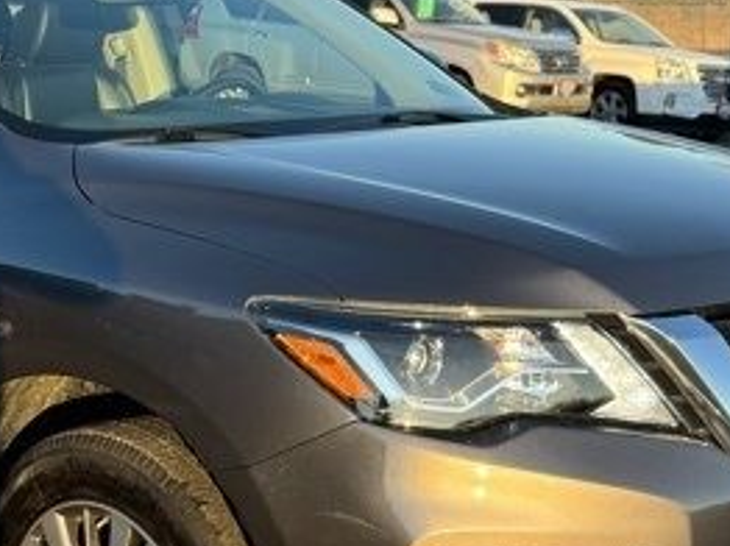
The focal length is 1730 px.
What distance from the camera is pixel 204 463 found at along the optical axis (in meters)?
3.05

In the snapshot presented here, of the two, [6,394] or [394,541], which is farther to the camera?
[6,394]

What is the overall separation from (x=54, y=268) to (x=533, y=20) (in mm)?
18723

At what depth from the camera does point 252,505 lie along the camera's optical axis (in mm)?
2980

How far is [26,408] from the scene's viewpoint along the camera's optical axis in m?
3.46

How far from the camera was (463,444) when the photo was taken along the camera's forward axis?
112 inches

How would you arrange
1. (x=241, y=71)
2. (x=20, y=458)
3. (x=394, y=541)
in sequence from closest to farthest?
1. (x=394, y=541)
2. (x=20, y=458)
3. (x=241, y=71)

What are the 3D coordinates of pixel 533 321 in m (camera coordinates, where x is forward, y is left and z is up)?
(2.92, -0.28, -0.08)

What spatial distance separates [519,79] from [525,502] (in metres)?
15.5

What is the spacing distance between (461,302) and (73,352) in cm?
77

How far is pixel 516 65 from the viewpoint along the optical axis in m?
18.1

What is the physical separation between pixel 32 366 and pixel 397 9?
1481cm

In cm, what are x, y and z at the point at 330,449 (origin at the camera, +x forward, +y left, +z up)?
(288, 6, -29)

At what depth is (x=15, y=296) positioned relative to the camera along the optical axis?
10.9ft

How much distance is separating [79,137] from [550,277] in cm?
112

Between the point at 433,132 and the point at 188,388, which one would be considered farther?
the point at 433,132

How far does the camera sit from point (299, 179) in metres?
3.28

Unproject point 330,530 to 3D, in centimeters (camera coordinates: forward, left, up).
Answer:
(288, 6, -43)

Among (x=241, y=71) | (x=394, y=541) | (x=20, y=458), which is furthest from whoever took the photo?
(x=241, y=71)

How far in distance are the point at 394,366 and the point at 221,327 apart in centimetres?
33

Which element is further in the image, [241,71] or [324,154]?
[241,71]

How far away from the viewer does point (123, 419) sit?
3238 mm

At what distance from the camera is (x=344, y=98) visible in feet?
14.1
